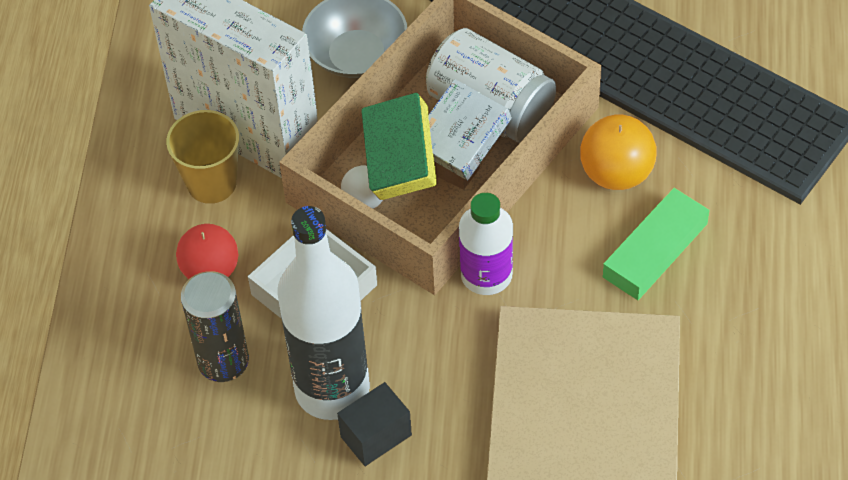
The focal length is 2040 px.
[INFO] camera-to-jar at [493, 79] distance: 2.16 meters
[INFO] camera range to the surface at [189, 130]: 2.17 meters
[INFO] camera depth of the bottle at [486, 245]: 2.04 meters
